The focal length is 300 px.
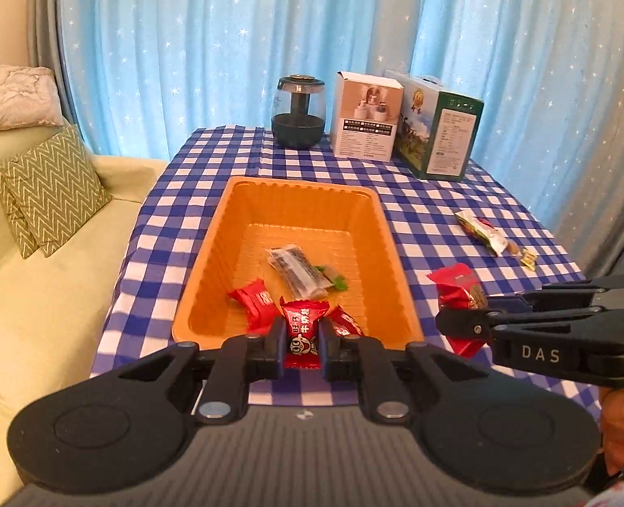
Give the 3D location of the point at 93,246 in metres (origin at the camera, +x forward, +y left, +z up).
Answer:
(0.815, 0.721, 0.019)

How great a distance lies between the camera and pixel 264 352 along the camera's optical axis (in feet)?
0.314

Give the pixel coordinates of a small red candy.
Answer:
(303, 331)

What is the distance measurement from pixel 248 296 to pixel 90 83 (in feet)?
4.100

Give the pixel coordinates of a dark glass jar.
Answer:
(298,114)

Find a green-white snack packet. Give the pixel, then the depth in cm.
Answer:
(481,232), 46.2 cm

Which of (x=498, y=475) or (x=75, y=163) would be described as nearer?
(x=498, y=475)

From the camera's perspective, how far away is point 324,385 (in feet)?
0.891

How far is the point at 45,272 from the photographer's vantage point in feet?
2.301

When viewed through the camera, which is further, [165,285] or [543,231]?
[543,231]

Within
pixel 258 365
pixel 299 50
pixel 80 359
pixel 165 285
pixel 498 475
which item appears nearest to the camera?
pixel 498 475

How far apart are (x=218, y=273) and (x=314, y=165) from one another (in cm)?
37.4

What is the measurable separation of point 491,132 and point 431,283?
77.2cm

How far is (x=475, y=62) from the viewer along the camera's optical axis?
2.168ft

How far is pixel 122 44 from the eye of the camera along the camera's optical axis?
29.92 inches

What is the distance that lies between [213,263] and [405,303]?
0.196 metres

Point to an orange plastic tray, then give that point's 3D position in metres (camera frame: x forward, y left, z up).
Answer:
(215, 232), at (0.324, 0.107, 0.024)

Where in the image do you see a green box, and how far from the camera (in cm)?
[438,130], 54.6 cm

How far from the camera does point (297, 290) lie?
33.4cm

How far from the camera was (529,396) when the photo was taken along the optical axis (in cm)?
5.5

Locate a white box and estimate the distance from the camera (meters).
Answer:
(365, 118), 0.602 meters

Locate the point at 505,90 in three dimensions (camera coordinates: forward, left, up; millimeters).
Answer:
(728, -629, 519)

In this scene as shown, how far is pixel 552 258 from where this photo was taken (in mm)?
464
